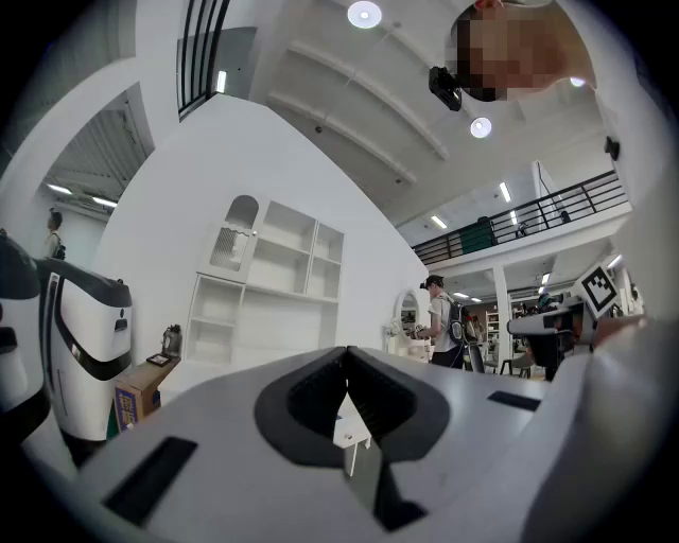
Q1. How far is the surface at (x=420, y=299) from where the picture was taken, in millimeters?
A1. 2291 mm

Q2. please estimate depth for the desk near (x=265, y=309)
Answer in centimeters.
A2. 116.1 cm

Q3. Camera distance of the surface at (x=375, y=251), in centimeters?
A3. 194.3 cm

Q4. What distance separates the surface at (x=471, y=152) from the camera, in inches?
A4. 142.6 in

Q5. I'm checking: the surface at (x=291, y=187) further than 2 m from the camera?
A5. no

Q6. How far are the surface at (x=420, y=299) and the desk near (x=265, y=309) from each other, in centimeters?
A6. 212.3 cm

